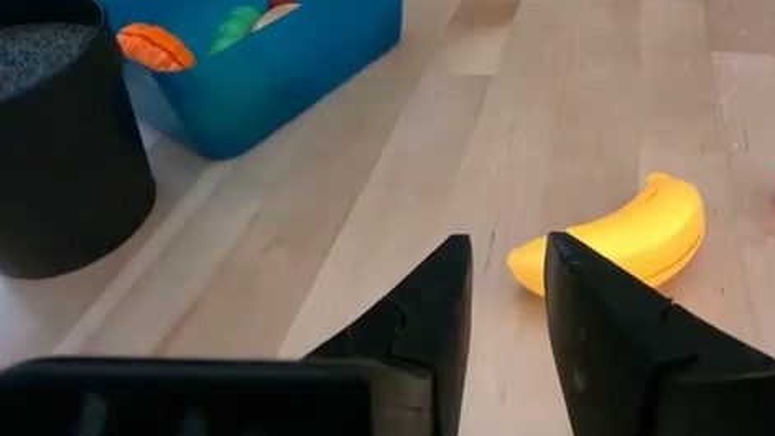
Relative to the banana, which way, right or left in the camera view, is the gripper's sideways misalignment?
left
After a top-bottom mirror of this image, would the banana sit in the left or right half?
right
